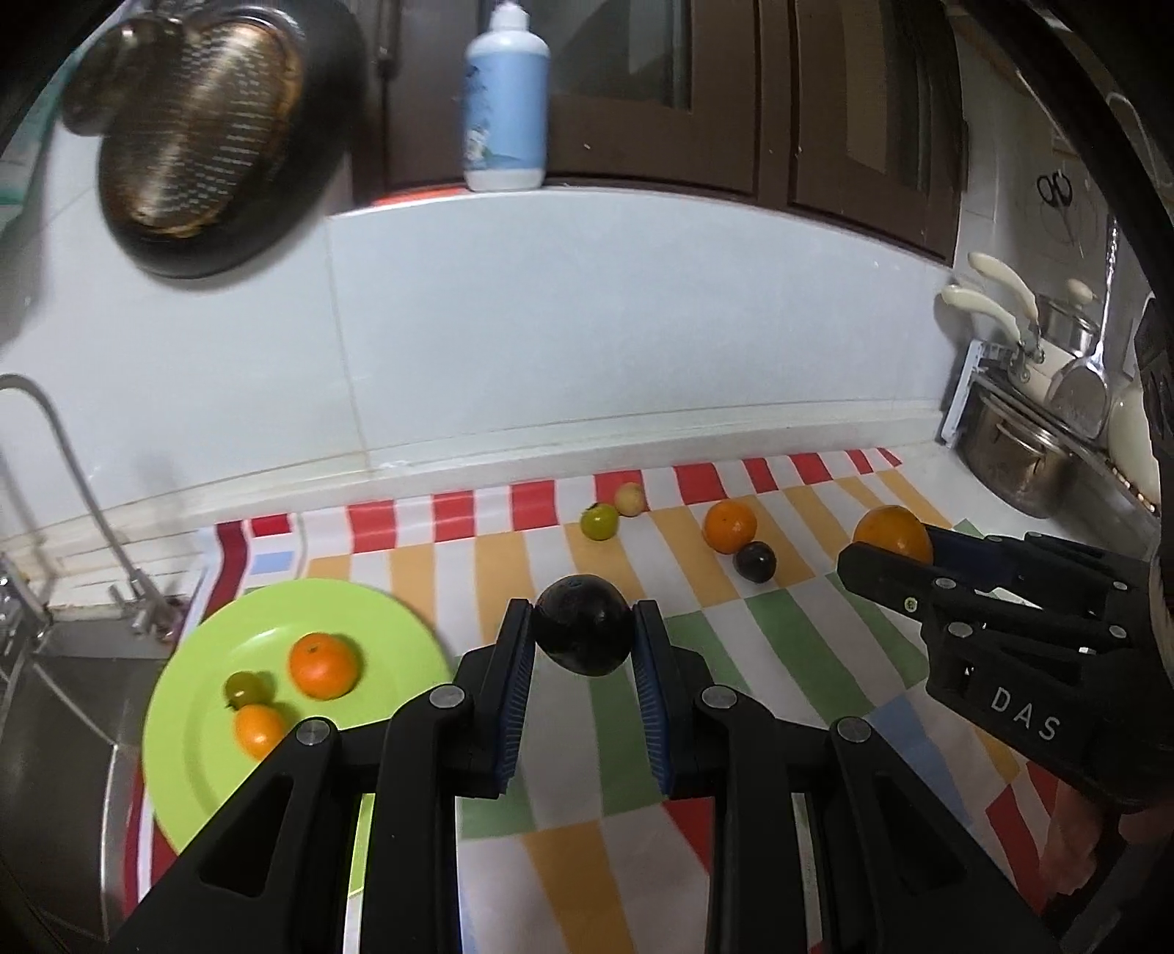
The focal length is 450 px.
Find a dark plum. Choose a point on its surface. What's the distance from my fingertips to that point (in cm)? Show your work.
Where the fingertips would meet: pixel (580, 616), depth ≈ 13.1 cm
Dark plum: pixel (584, 635), depth ≈ 10.8 cm
Ahead = object depth - fingertip depth = 10.8 - 13.1 = -2.3 cm
Right of the fingertips ≈ 0.1 cm
Down from the fingertips ≈ -0.1 cm
Total distance = √(ahead² + right² + down²) = √((-2.3)² + 0.1² + (-0.1)²) = 2.3 cm
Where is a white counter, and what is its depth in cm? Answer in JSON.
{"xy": [947, 470], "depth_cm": 45.1}
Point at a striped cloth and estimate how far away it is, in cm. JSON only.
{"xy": [778, 646], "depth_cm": 26.4}
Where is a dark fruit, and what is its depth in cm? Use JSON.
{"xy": [754, 561], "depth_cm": 30.2}
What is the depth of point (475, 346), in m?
0.31
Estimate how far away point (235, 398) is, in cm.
27.2
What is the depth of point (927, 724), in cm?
19.9
